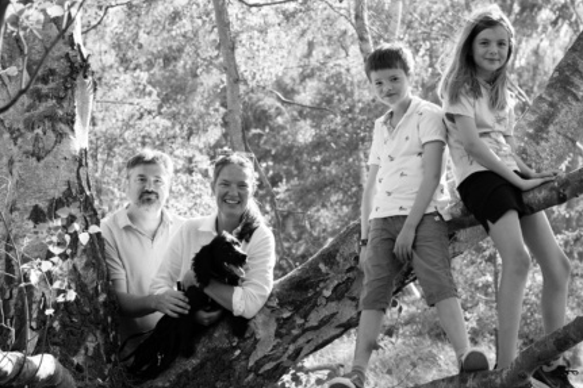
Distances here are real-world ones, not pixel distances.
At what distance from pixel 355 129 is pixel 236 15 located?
3.57 metres

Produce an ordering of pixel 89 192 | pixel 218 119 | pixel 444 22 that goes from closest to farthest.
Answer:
pixel 89 192, pixel 444 22, pixel 218 119

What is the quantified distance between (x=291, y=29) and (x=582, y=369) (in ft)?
26.6

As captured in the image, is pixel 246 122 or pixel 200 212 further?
pixel 246 122

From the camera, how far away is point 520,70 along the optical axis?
20.5 m

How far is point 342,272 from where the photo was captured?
4305 mm

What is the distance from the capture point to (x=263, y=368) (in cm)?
437

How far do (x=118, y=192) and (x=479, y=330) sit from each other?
5431mm

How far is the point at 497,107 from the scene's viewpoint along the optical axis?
4.02 m

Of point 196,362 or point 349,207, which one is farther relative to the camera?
point 349,207

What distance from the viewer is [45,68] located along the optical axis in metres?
4.67

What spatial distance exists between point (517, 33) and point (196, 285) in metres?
16.4

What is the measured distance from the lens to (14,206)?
4575 millimetres

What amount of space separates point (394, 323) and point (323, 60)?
393 inches

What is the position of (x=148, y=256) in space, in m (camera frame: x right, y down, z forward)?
(-0.71, 0.31, 4.89)

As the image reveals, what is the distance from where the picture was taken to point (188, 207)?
13427 millimetres

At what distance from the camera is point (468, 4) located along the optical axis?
1839 cm

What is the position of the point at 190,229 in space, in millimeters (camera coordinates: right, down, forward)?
(-465, 162, 4503)

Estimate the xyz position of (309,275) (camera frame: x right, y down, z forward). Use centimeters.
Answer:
(8, 36, 439)

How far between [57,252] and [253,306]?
887mm

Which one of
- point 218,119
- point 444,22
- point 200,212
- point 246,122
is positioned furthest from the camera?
point 246,122

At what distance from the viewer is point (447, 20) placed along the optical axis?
60.2 feet

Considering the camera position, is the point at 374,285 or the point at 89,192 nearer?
the point at 374,285
